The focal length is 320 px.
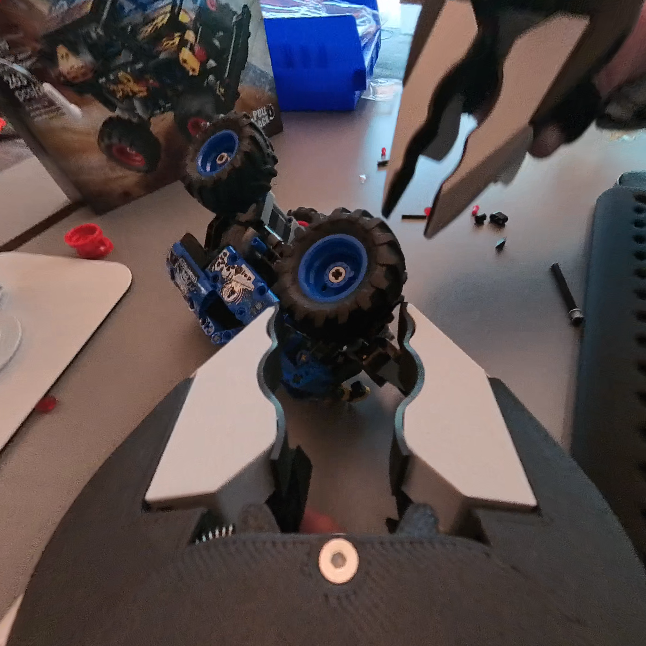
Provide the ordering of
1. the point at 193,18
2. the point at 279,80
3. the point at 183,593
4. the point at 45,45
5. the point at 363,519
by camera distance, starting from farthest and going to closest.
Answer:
the point at 279,80 > the point at 193,18 > the point at 45,45 > the point at 363,519 > the point at 183,593

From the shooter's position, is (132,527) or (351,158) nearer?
(132,527)

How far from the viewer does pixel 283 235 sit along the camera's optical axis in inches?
8.56

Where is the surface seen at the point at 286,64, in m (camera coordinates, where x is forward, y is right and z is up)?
(0.453, -0.047, 0.346)

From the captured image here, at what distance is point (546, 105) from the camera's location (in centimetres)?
13.9

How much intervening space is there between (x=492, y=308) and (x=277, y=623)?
24.6 cm

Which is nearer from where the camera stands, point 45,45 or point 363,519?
point 363,519

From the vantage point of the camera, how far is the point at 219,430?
0.248 ft

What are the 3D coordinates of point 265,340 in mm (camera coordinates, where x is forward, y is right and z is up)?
(109, -19, -7)

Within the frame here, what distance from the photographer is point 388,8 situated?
2.046 m

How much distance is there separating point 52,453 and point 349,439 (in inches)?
7.18

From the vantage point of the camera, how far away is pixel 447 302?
24.6 cm

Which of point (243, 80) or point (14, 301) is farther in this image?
point (243, 80)

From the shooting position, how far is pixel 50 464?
196mm

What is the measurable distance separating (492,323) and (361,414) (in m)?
0.123

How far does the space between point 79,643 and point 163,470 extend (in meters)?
0.028

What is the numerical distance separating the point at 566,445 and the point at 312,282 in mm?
174

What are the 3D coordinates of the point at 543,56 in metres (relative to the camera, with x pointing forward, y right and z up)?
(0.140, 0.097, 0.116)

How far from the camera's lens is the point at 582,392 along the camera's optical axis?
0.183 m

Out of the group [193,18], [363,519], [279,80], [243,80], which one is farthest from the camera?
[279,80]

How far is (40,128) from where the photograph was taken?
30.2 cm

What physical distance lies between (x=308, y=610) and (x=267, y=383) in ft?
0.207

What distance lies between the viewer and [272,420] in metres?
0.078
